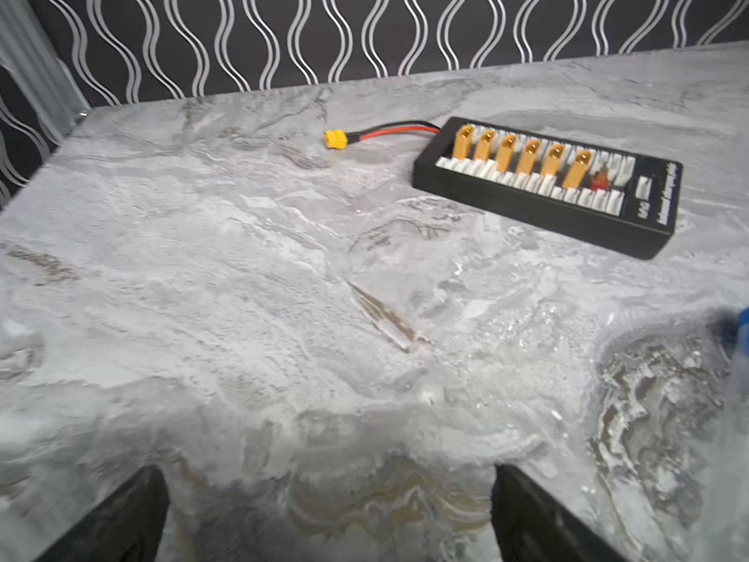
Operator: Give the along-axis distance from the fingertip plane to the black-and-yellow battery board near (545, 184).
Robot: 15.3 cm
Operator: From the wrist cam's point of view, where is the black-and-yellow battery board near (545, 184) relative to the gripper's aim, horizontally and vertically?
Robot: 12.9 cm right, 4.8 cm up
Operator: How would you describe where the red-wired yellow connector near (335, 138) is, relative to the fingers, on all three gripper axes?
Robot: 0.3 cm right, 6.5 cm up, 24.4 cm forward
